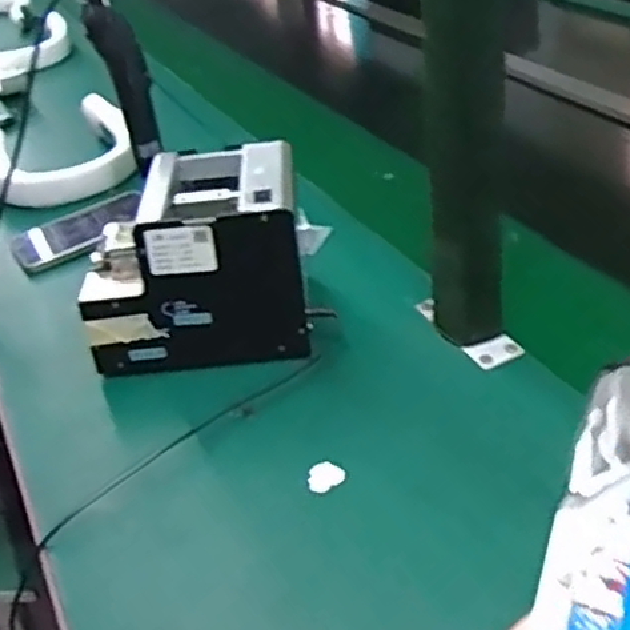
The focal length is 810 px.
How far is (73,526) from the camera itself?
1.898 ft

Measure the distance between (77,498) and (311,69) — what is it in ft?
6.173

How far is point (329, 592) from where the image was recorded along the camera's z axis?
1.961 ft

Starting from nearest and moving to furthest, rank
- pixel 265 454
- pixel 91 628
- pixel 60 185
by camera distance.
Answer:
pixel 91 628
pixel 265 454
pixel 60 185

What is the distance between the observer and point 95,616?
0.572 m

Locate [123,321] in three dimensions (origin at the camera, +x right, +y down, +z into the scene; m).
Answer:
(-0.156, 0.004, 0.667)

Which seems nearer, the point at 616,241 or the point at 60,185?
the point at 60,185

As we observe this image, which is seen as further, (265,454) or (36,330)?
(36,330)

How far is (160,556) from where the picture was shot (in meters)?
0.591

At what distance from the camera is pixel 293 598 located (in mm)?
595

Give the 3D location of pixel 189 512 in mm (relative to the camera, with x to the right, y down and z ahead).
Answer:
(-89, 136, 601)

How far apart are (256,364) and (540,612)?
0.417 metres

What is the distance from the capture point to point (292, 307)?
67.5 centimetres

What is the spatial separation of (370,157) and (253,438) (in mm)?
597

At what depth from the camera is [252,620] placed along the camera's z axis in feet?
1.932

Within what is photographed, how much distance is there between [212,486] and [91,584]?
0.100 meters

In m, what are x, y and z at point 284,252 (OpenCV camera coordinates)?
(-0.024, -0.050, 0.641)

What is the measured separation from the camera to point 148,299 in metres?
0.653

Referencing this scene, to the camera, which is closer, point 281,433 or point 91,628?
point 91,628

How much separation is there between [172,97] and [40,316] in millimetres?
623

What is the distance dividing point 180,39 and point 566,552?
116.3cm

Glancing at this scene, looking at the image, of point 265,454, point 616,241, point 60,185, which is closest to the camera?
point 265,454

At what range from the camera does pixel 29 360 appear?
749 mm
